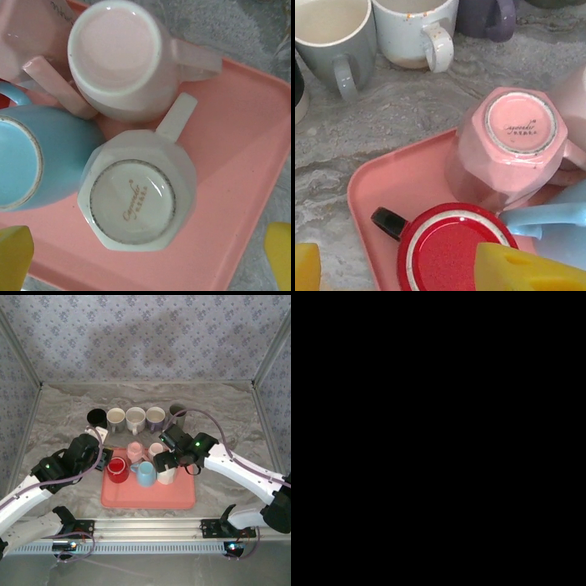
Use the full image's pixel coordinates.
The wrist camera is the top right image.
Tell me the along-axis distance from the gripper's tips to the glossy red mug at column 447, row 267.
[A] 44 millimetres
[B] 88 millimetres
[B] 88 millimetres
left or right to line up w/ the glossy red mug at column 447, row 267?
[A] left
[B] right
[B] right
